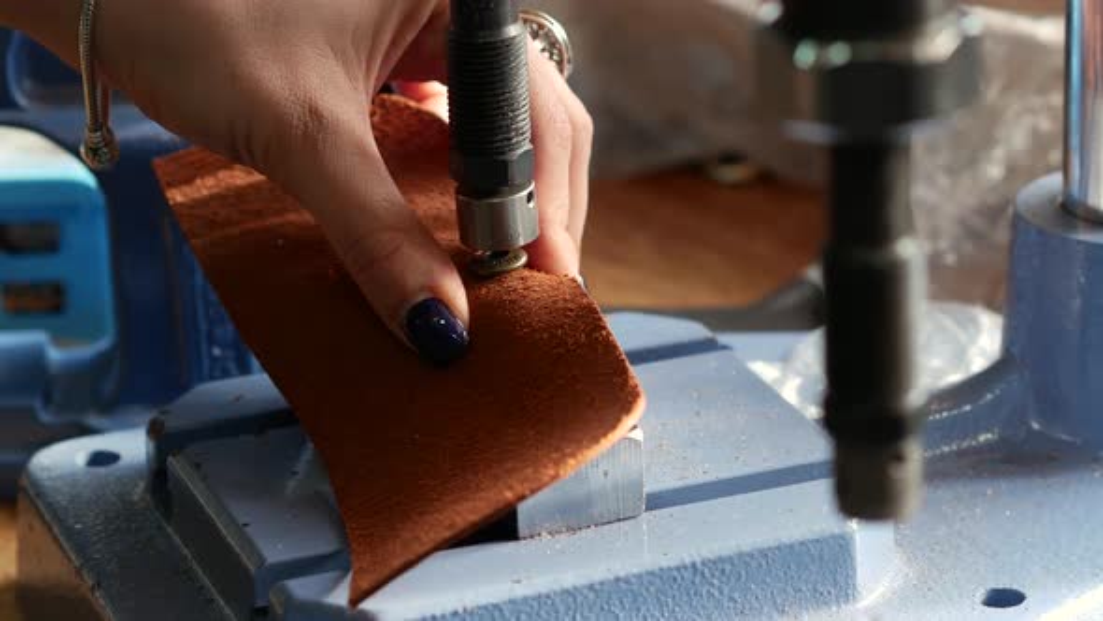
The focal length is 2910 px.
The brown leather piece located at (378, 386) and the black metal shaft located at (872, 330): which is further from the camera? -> the brown leather piece
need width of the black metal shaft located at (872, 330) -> approx. 17 mm
